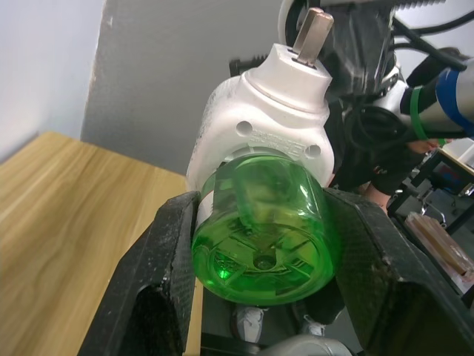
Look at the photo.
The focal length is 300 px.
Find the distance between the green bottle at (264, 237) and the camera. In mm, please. The camera is 76 millimetres from the green bottle at (264, 237).
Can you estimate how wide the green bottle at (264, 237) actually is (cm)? Something like 3.7 centimetres.
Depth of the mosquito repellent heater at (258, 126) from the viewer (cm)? About 9.8 centimetres.
